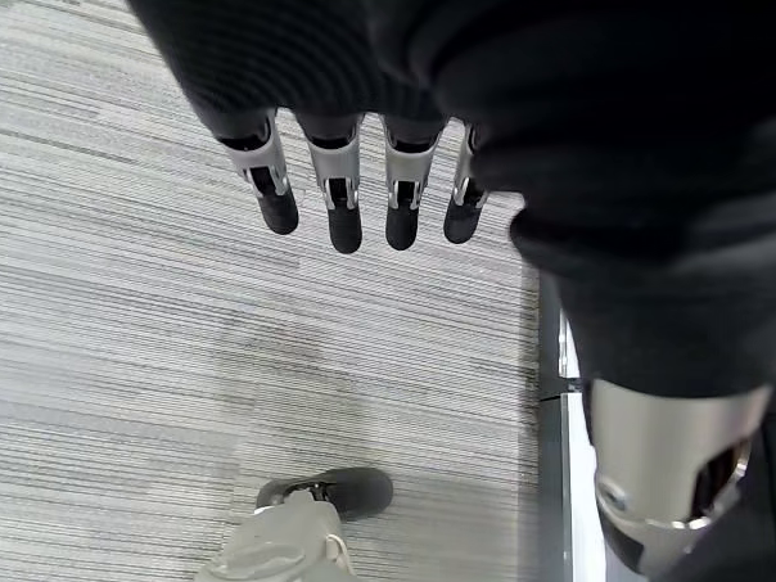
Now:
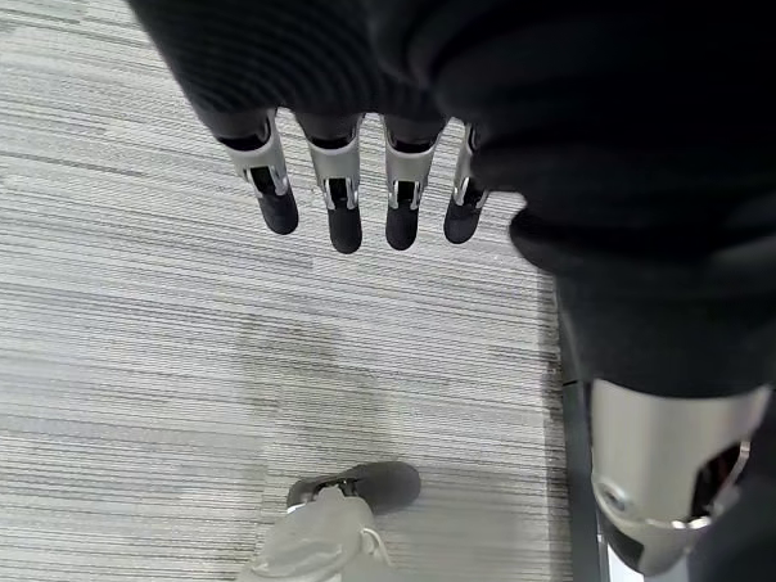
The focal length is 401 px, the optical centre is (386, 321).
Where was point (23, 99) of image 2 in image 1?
[17, 76]
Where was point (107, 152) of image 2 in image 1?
[98, 136]
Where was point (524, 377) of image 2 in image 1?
[503, 391]
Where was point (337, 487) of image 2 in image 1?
[308, 490]
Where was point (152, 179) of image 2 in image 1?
[142, 167]
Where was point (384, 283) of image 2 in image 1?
[370, 288]
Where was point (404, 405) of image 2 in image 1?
[381, 411]
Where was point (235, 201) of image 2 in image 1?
[225, 195]
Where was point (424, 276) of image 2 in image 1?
[410, 285]
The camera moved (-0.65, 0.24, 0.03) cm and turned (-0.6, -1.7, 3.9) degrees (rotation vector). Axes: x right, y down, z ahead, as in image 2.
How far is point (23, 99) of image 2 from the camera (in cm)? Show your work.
In image 1: (17, 76)
Lens distortion: small
Without the rotation = (17, 76) rotated by (0.6, 1.7, -3.9) degrees = (21, 102)
Disparity in y = 102 - 99 = 3 px, too small to triangulate
Depth ≈ 60.2 cm
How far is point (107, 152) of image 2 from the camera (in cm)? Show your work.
In image 1: (98, 136)
Lens distortion: small
Without the rotation = (98, 136) rotated by (0.6, 1.7, -3.9) degrees = (103, 154)
Disparity in x = 103 - 107 = -4 px, too small to triangulate
Depth ≈ 60.5 cm
